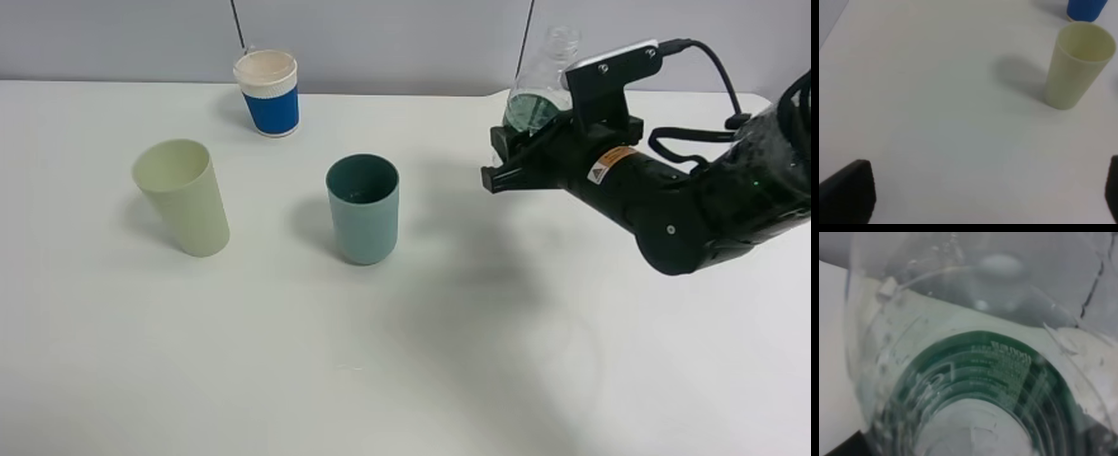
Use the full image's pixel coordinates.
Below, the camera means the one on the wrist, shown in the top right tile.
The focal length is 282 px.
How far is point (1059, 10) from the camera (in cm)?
57.1
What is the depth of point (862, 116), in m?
0.391
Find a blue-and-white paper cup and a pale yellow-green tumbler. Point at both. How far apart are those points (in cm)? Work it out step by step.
Blue-and-white paper cup: pixel (1085, 8), depth ≈ 48.9 cm
Pale yellow-green tumbler: pixel (1078, 65), depth ≈ 32.6 cm
Offset across the image ≈ 14.4 cm
Depth offset = 48.9 − 32.6 = 16.3 cm
Straight-line distance = √(offset across the image² + depth offset²) = √(14.4² + 16.3²) = 21.7 cm
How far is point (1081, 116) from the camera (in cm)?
41.0
